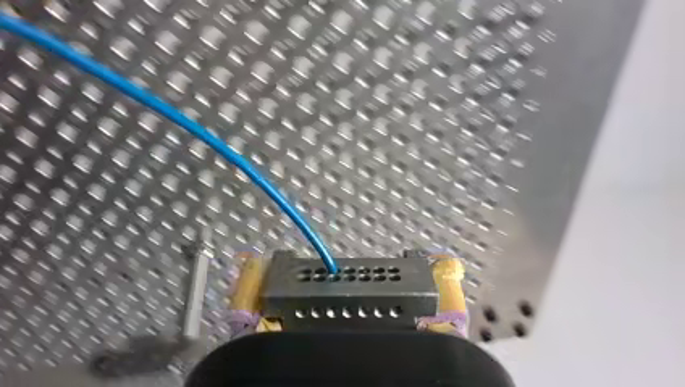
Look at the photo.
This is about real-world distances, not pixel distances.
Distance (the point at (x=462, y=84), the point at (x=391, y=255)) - 5.2 in
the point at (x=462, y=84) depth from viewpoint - 10.0 in
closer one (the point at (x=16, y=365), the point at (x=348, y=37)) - The point at (x=348, y=37)
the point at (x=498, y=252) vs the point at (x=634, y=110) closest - The point at (x=634, y=110)
